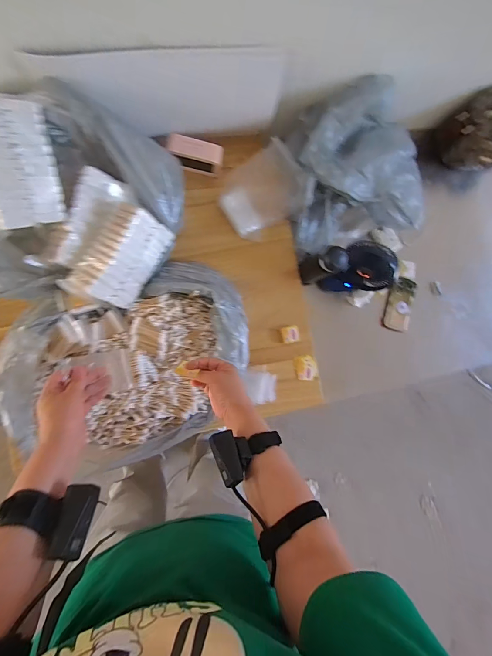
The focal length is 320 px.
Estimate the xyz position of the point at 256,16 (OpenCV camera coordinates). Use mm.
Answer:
(21, -604, 598)

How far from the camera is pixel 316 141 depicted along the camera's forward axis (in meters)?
0.76

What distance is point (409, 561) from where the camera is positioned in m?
1.47

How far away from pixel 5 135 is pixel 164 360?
49.0 centimetres

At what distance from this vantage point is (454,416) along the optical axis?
1603 millimetres

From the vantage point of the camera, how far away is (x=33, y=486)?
0.38 m

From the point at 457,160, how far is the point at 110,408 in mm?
1285

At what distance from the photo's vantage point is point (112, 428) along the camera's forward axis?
737 mm

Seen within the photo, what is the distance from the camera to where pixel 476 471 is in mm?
1848

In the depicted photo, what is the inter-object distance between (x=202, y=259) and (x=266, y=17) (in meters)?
0.55

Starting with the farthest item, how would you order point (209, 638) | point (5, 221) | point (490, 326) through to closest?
point (490, 326) > point (5, 221) > point (209, 638)

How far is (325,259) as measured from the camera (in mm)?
751

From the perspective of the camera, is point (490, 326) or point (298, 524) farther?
point (490, 326)

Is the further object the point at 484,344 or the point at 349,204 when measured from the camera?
the point at 484,344

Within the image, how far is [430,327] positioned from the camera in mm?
1479

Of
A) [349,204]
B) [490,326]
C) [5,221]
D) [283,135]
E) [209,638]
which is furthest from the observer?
[490,326]

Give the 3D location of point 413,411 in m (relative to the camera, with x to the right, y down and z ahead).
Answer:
(0.809, 0.402, 1.566)

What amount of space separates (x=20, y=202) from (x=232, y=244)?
512 mm

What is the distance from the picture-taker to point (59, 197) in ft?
2.00

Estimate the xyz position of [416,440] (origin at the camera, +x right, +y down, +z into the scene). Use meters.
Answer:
(0.813, 0.535, 1.555)

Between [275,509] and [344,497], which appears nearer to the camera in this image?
[275,509]

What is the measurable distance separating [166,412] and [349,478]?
1074 millimetres

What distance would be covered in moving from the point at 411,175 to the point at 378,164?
12.3 cm
